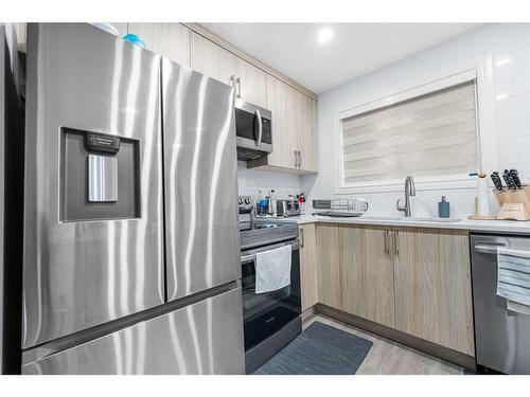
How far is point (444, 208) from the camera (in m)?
1.827
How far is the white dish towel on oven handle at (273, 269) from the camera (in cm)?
149.1
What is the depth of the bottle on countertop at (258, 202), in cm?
222.5
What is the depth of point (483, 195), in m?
1.615
